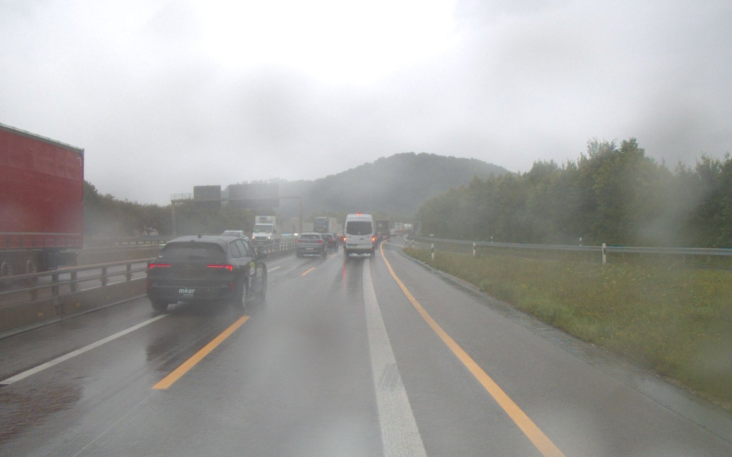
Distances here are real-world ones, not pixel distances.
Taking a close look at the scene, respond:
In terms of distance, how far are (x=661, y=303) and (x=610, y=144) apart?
42322 mm

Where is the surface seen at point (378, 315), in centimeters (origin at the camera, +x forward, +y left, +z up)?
(1296, -25, -157)

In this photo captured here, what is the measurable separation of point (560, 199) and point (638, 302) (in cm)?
4529

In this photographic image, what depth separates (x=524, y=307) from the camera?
573 inches

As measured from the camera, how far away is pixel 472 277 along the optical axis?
23.0 metres

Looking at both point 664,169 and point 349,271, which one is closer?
point 349,271

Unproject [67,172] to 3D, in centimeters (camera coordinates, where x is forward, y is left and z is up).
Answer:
(2095, 907, 162)

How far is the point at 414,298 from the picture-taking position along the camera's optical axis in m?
16.2

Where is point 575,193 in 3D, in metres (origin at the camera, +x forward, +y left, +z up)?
(57.44, -17.65, 2.86)

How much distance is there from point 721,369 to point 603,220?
45547 mm

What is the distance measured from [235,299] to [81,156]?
12.3m

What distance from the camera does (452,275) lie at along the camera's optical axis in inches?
1022

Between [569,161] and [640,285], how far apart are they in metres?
46.8

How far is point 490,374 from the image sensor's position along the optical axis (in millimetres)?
7515

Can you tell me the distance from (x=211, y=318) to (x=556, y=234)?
50853mm

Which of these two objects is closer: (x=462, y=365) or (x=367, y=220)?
(x=462, y=365)

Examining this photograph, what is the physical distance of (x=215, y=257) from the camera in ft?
40.0

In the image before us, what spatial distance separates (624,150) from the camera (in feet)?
175

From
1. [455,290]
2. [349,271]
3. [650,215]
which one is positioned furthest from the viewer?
[650,215]

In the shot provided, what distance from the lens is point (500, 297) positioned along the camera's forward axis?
56.5ft

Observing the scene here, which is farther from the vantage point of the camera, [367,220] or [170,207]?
[367,220]

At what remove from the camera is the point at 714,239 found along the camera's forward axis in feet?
126

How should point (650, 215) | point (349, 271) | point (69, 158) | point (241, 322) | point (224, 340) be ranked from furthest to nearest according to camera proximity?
point (650, 215) > point (349, 271) > point (69, 158) > point (241, 322) > point (224, 340)
